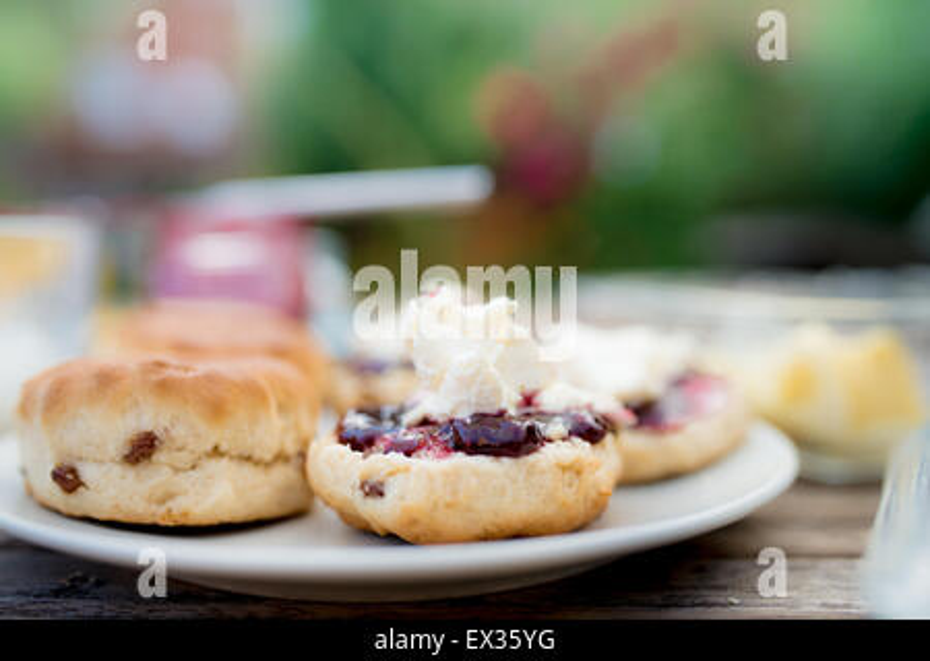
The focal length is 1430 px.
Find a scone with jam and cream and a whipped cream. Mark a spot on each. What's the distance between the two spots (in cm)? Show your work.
Scone with jam and cream: at (474, 438), depth ≈ 30.1 cm
Whipped cream: at (470, 356), depth ≈ 31.2 cm
Difference across the image ≈ 1.7 cm
Depth difference = 31.2 − 30.1 = 1.1 cm
Straight-line distance = √(difference across the image² + depth difference²) = √(1.7² + 1.1²) = 2.0 cm
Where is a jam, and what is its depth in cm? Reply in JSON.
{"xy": [468, 432], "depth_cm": 30.2}
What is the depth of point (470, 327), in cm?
31.8
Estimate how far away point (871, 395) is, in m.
0.393
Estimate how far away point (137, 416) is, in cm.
30.8
